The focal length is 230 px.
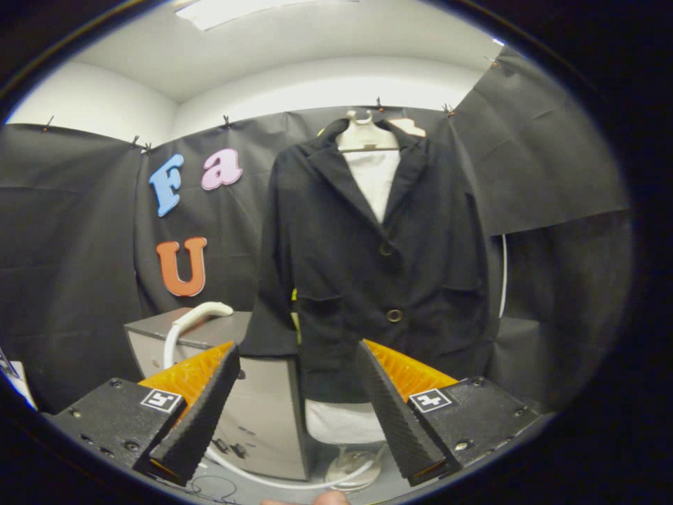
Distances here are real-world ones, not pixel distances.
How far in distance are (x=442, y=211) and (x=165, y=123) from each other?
1.736m

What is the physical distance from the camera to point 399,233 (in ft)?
1.332

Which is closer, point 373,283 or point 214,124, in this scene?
point 373,283

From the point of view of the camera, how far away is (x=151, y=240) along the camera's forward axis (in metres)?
0.822

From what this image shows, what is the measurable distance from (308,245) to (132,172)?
116.4cm

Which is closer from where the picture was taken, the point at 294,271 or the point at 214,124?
the point at 294,271

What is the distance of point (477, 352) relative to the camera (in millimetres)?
352

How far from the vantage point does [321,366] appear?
0.353m

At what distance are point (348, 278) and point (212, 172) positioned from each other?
872mm

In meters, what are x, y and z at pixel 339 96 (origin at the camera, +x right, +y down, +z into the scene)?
(0.064, -0.999, 0.969)

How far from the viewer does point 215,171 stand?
850mm

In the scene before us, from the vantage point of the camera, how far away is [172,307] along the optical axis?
81.7 centimetres

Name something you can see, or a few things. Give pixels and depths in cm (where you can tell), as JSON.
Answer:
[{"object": "black cloth wall", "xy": [57, 245]}, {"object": "white curved handle", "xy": [198, 312]}, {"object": "pale mannequin torso", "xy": [371, 172], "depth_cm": 44.2}, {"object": "white hose", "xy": [268, 480]}]

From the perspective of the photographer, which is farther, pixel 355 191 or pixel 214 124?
pixel 214 124

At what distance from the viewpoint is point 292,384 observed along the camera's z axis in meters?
0.373

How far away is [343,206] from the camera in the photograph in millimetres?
415

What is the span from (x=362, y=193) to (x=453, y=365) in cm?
42.3

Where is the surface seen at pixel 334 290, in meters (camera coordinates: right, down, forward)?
(-0.002, 0.074, 0.380)
